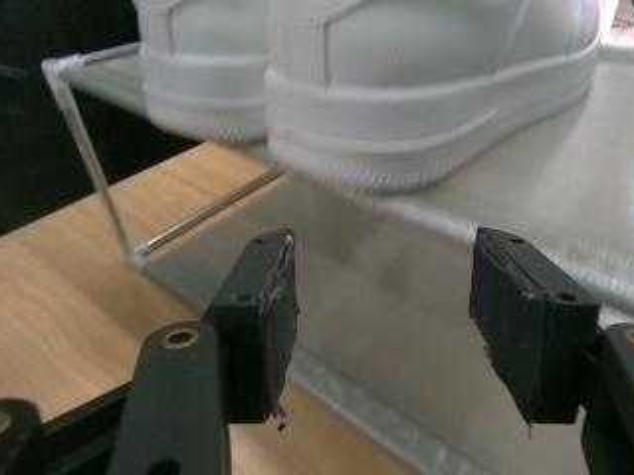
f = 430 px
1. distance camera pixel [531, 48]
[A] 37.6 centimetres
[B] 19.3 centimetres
[B]
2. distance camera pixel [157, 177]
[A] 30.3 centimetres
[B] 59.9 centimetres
[B]
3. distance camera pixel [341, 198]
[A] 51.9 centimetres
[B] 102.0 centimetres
[A]
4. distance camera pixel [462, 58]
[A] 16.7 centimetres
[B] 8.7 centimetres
[A]
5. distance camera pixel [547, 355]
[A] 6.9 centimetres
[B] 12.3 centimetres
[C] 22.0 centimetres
[A]
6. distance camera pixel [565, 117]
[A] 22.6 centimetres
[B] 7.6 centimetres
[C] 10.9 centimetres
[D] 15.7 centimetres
[A]
